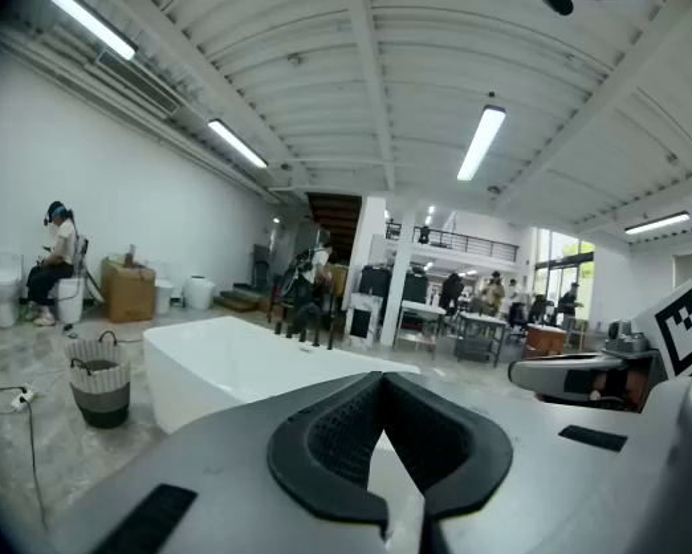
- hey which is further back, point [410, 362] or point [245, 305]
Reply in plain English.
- Probably point [245, 305].
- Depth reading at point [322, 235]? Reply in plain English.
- Roughly 4.2m.
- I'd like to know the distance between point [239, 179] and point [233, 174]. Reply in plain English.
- Approximately 0.2m.
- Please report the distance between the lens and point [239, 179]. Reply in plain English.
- Roughly 3.6m from the viewpoint.
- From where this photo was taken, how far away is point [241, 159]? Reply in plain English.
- Close to 3.5m.
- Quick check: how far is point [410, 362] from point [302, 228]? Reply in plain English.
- Close to 3.2m.
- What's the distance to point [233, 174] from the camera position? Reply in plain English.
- Maybe 3.4m.
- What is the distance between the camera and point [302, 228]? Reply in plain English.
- It's 4.1m away.
